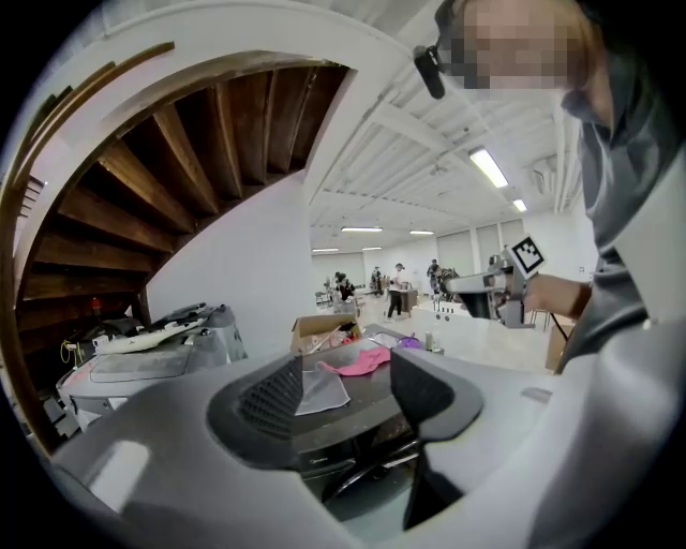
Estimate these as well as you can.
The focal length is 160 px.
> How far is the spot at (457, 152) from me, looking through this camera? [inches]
~51.3 in
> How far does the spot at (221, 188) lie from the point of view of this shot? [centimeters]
~106.8 cm
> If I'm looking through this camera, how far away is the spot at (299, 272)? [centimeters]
~166.5 cm
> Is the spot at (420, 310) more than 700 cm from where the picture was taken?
No
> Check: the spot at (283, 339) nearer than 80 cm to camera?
No
